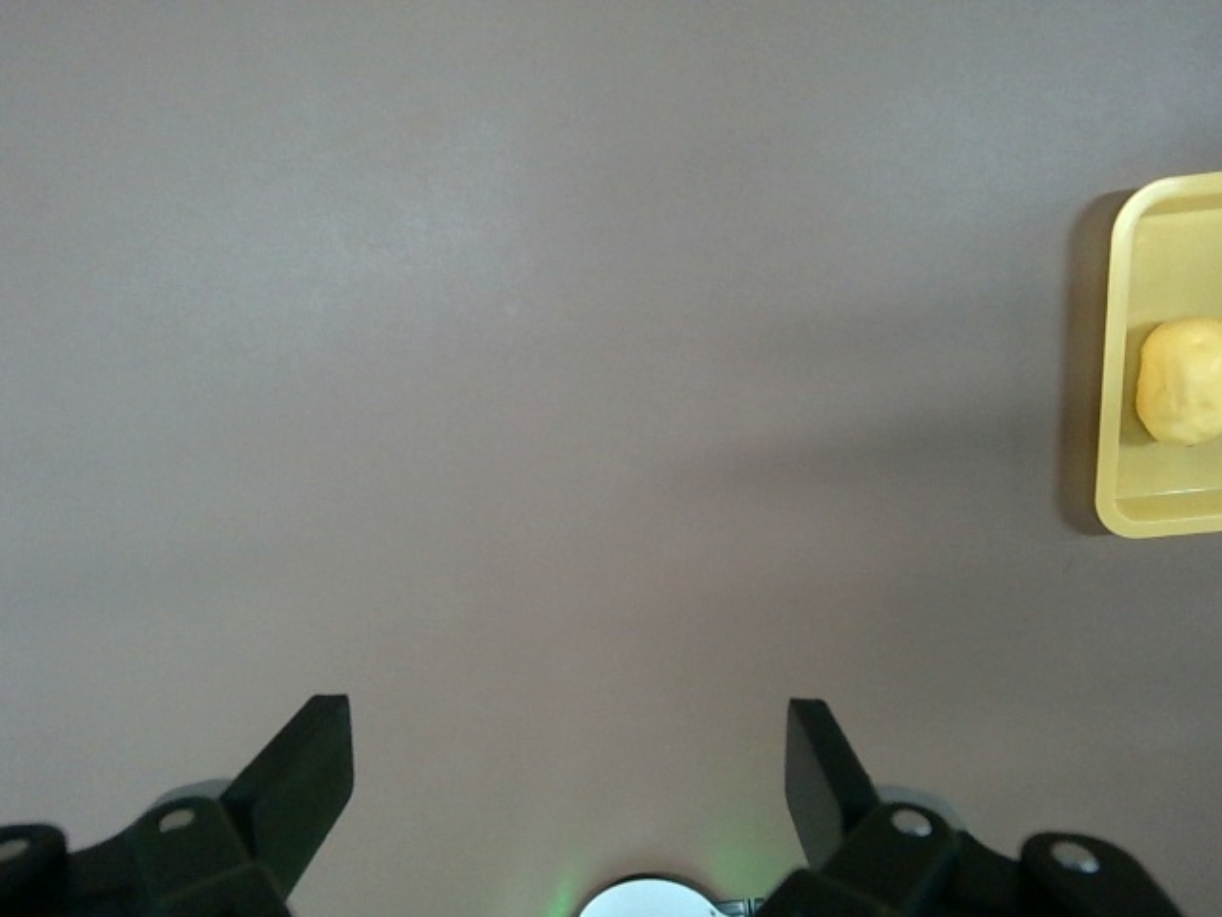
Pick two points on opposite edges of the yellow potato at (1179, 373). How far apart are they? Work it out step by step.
Real size ≈ 8.8 cm
Edges: (1179, 321), (1179, 444)
Size in the image = 444 - 321 = 123 px
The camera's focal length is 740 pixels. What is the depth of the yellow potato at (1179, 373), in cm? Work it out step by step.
Distance = focal length · real size / size in the image = 740 · 8.8 / 123 = 52.9 cm
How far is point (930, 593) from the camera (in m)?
0.596
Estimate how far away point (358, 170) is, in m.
0.538
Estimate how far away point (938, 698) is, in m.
0.615
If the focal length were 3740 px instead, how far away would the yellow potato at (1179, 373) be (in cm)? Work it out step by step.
Distance = focal length · real size / size in the image = 3740 · 8.8 / 123 = 267.6 cm
